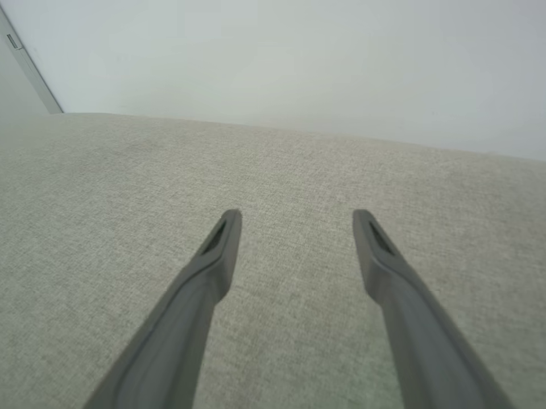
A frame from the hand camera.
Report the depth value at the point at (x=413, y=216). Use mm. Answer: 169 millimetres.
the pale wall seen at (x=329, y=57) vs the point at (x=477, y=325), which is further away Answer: The pale wall seen at (x=329, y=57).
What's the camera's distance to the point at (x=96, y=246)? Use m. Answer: 0.184 metres.
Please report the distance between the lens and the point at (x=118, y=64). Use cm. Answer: 61.0 centimetres.
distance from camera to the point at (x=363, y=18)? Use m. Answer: 0.357 metres.
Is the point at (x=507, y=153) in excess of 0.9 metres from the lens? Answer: Nope.
